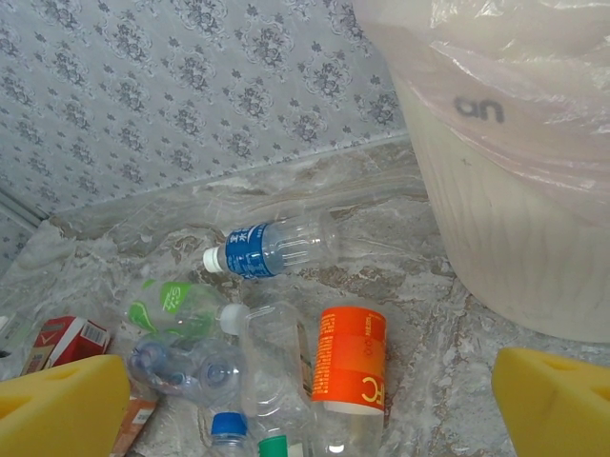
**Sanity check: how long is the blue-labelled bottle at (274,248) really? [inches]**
About 6.3 inches.

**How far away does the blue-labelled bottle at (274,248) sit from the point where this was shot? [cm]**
About 40.3 centimeters.

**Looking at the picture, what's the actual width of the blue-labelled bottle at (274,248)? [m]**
About 0.059 meters.

